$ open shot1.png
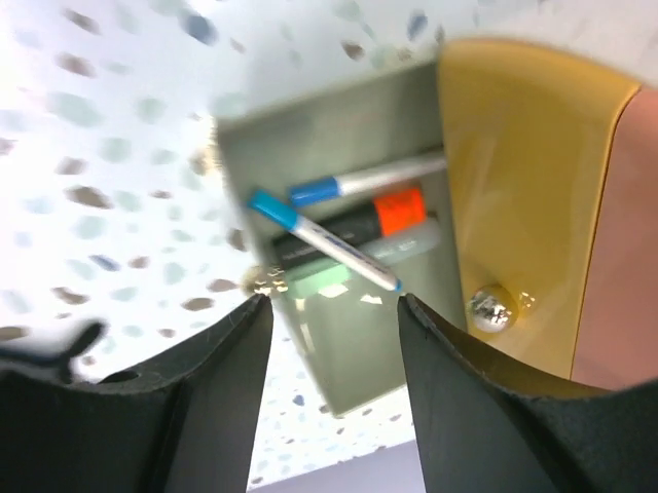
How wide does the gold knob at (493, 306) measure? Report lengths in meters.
0.022
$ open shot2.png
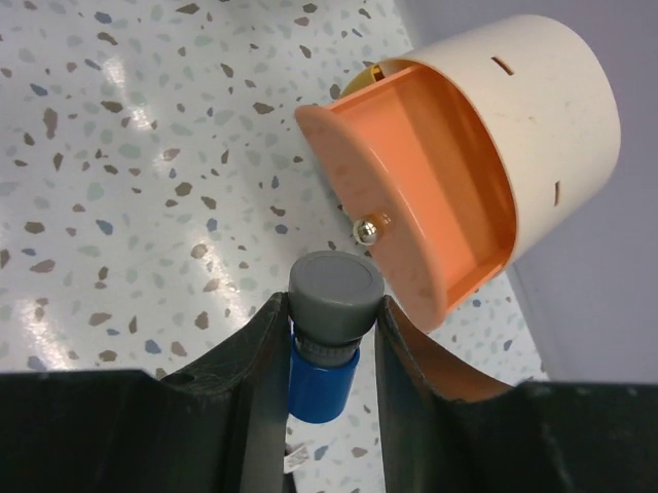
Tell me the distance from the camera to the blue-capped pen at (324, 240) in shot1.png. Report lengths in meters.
0.251
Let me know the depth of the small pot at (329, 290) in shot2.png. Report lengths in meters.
0.128
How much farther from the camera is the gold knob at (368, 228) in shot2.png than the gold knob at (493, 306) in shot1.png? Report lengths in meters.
0.116
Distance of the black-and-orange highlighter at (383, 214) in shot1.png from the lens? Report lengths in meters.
0.268
